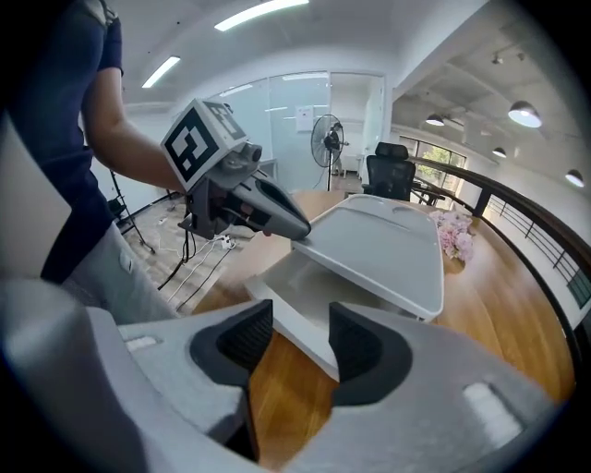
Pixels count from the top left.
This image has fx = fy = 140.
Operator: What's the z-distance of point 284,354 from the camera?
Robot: 13.9 centimeters.
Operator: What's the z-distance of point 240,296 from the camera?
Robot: 20.4 centimeters.
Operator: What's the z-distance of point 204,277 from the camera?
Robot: 110.4 centimeters.
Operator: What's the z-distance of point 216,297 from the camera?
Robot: 19.9 centimeters.
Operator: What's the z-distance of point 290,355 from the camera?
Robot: 13.8 centimeters.
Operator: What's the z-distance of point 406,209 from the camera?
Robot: 25.9 centimeters.
